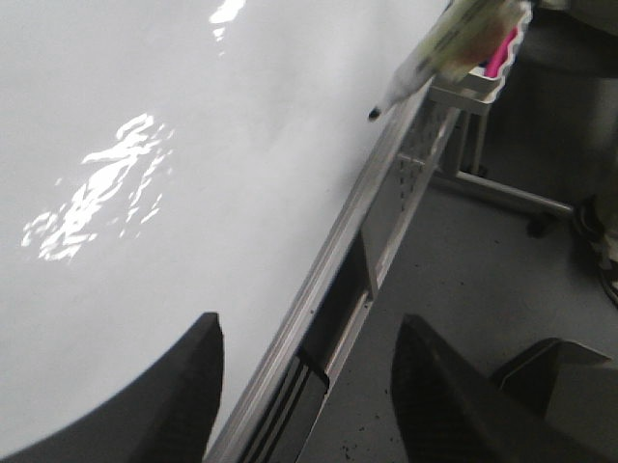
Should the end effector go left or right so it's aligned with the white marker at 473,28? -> right
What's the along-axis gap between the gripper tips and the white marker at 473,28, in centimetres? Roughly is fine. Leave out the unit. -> 13
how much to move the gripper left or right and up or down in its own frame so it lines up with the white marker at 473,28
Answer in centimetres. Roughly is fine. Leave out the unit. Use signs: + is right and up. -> [7, 7]
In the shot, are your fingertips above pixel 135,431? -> yes
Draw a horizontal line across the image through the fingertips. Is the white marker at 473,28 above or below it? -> above
